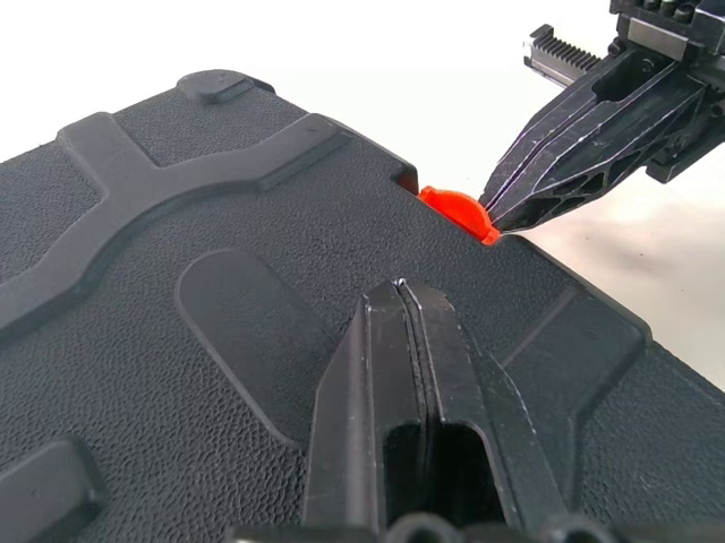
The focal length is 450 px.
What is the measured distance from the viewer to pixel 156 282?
0.116 m

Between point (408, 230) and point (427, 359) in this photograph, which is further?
point (408, 230)

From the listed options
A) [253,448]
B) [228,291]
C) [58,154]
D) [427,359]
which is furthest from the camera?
[58,154]

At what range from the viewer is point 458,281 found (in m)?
0.120

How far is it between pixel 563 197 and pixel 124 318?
0.126 m

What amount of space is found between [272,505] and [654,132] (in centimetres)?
14.1

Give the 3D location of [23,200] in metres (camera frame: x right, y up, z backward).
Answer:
(-0.108, 0.024, -0.142)

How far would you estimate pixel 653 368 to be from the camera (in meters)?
0.107

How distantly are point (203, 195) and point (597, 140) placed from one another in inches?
4.66

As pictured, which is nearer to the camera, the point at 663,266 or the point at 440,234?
the point at 440,234

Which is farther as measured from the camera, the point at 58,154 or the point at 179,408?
the point at 58,154

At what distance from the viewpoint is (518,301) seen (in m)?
0.118

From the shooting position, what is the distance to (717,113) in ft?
0.453

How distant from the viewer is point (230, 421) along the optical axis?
0.092 meters

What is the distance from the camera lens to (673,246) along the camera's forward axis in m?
0.179

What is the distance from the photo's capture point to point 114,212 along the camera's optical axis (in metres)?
0.133

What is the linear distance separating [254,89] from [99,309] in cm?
10.6

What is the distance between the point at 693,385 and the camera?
0.106 metres

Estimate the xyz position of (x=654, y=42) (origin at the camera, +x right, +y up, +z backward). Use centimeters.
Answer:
(8.9, 7.1, -13.4)

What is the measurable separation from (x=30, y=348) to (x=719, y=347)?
20.4cm

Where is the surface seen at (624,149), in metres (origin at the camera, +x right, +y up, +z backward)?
(0.076, 0.036, -0.128)

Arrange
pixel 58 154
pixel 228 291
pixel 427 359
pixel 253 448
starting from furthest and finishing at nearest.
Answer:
pixel 58 154 → pixel 228 291 → pixel 253 448 → pixel 427 359

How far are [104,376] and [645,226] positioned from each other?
0.659 feet
